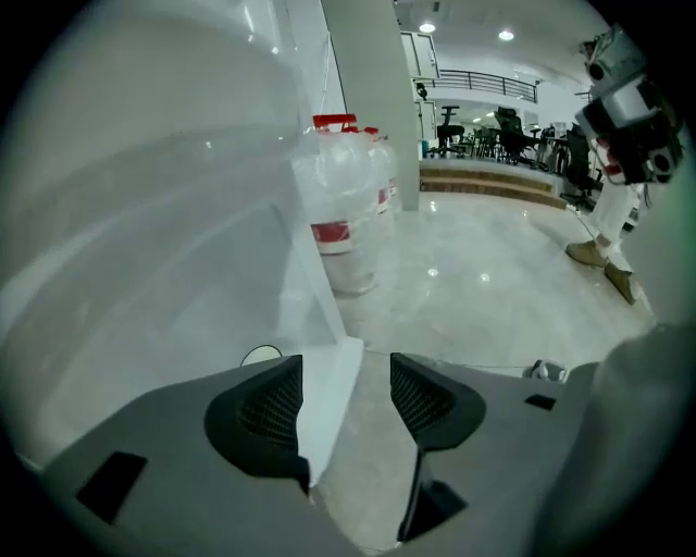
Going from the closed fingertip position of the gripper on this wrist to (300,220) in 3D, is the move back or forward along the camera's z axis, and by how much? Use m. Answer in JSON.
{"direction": "forward", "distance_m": 0.081}

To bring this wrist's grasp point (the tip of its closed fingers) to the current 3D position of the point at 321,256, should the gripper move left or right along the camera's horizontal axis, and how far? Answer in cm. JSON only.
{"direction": "left", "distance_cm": 9.3}

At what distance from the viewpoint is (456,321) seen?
1.315 ft

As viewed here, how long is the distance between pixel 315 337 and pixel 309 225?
0.22m

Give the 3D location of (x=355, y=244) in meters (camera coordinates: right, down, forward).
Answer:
(0.016, -0.095, 0.464)

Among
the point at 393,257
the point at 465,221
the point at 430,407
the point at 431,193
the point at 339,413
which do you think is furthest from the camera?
the point at 431,193

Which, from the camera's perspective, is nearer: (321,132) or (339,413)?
(339,413)

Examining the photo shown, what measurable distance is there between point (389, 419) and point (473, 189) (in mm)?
2039

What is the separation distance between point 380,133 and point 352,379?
1.25 meters

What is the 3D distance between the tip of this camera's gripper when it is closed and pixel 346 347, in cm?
25.1

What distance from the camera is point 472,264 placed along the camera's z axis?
0.56 metres

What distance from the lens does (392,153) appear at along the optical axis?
2.731 feet

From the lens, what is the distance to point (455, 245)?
68.8 cm

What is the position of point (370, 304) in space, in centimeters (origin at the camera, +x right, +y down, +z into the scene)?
(6.5, 8.4, 51.1)

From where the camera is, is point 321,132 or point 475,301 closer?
point 321,132

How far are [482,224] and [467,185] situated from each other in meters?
0.94

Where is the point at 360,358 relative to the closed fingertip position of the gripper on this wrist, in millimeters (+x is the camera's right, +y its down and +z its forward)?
(15, 114, 210)

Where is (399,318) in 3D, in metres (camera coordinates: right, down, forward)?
(0.142, 0.116, 0.450)

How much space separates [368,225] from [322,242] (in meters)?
0.14

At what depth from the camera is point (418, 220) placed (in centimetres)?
96.9

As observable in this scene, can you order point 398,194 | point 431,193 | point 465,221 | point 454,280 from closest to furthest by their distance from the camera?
point 454,280
point 465,221
point 398,194
point 431,193

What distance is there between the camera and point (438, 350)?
13.88 inches

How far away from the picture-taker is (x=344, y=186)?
1.214 ft

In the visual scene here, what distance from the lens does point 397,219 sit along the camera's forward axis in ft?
3.33

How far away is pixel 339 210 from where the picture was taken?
39.8 cm

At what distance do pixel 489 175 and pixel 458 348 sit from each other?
2.17 m

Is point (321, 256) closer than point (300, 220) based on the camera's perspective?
No
